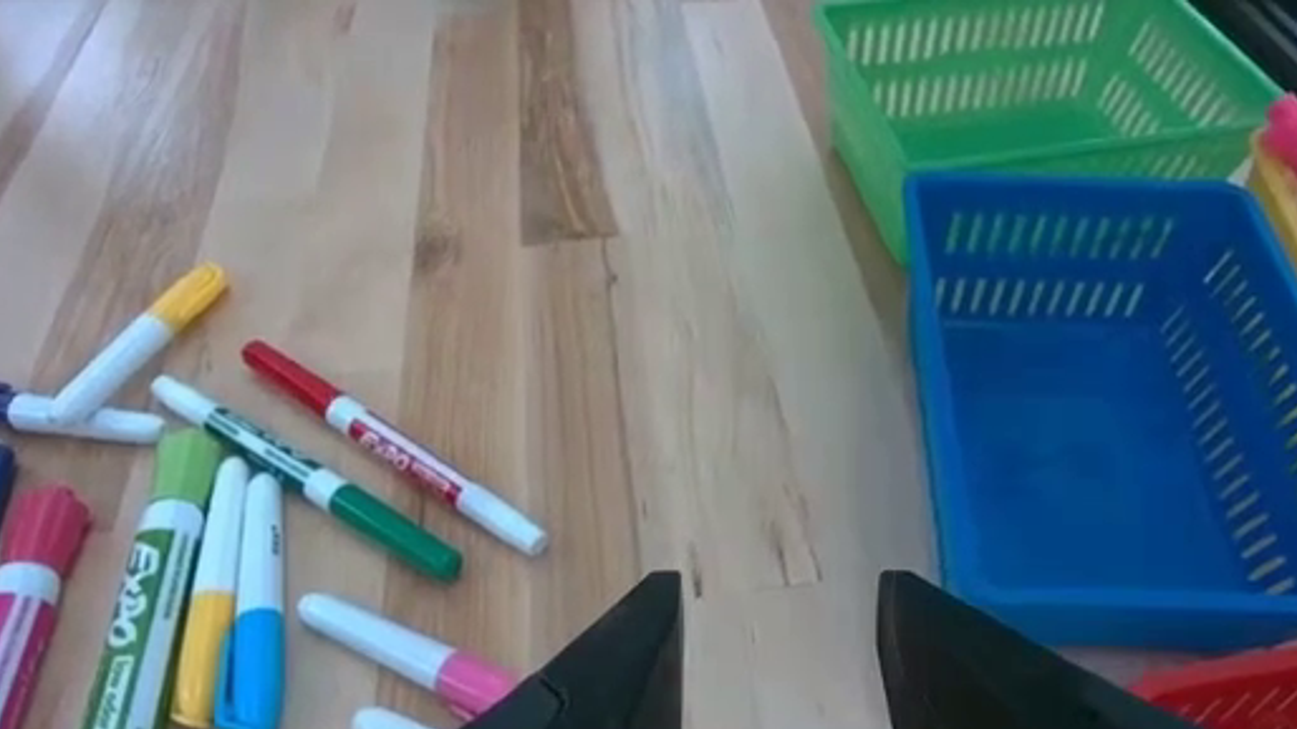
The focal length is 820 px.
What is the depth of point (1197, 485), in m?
0.27
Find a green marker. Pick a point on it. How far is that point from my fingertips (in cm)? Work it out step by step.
Where the fingertips would meet: pixel (782, 599), depth ≈ 10.9 cm
Green marker: pixel (124, 722), depth ≈ 20.8 cm
Ahead = object depth - fingertip depth = 20.8 - 10.9 = 9.9 cm
Right of the fingertips ≈ -15.9 cm
Down from the fingertips ≈ 4.9 cm
Total distance = sqrt(ahead^2 + right^2 + down^2) = sqrt(9.9^2 + (-15.9)^2 + 4.9^2) = 19.4 cm
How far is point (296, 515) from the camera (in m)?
0.26
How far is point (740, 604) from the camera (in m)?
0.24
